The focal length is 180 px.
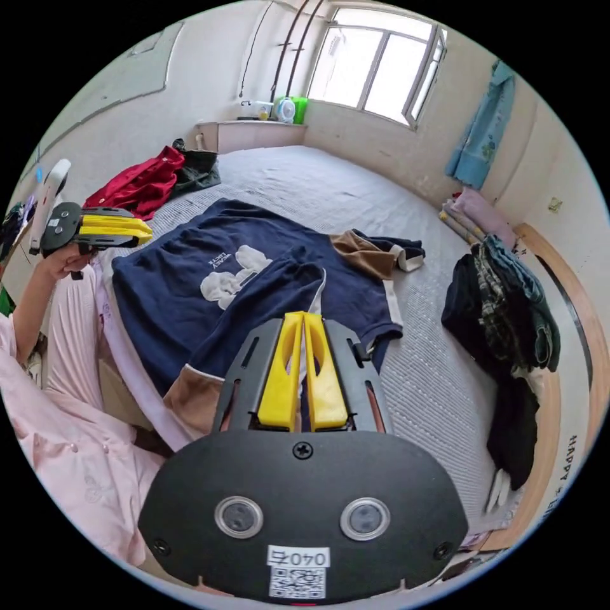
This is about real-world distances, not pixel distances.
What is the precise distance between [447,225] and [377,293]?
4.113ft

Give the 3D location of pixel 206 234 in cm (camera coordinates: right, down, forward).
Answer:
(-23.5, -18.5, 36.4)

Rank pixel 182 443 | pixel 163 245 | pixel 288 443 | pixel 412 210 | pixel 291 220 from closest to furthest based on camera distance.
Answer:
pixel 288 443 < pixel 182 443 < pixel 163 245 < pixel 291 220 < pixel 412 210

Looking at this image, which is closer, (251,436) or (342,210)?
(251,436)

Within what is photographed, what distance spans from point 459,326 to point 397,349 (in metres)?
0.233

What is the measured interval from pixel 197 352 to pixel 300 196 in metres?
0.656

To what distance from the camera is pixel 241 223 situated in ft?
1.384

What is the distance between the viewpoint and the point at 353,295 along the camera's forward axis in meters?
0.376

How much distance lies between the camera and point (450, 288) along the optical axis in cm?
48.4

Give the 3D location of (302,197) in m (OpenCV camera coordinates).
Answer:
(-0.008, -0.452, 0.615)

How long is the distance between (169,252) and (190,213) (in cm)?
20.7

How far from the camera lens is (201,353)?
23.5 centimetres

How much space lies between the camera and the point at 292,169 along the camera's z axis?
818 mm

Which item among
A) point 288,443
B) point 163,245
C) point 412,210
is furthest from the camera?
point 412,210

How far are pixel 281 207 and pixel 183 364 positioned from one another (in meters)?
0.542

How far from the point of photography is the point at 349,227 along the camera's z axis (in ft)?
1.807

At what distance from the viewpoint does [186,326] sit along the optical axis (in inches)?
10.33

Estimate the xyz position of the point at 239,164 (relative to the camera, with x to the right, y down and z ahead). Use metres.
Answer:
(-0.363, -0.831, 0.760)

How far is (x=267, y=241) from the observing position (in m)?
0.409

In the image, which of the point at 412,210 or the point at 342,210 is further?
the point at 412,210

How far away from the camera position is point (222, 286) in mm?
305

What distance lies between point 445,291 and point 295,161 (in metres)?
1.179

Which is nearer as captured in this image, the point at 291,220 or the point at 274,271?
the point at 274,271
